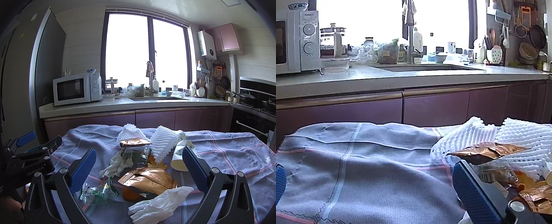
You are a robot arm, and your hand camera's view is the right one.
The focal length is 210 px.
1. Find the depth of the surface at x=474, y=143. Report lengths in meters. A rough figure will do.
The camera is 0.28 m from the surface at x=474, y=143.
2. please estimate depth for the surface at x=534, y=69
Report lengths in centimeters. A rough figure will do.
The surface at x=534, y=69 sits about 173 cm away.
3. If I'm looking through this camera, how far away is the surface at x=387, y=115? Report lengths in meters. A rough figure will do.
0.71 m from the camera.
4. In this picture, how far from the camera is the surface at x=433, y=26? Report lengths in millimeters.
Roughly 1552 mm from the viewpoint.
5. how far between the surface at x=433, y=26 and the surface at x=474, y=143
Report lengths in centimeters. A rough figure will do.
About 146 cm apart.
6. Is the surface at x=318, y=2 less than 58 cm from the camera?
No.
